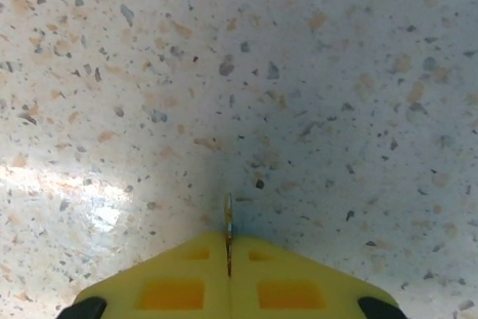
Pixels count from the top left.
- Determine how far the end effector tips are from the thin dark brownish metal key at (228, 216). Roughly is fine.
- 1 centimetre
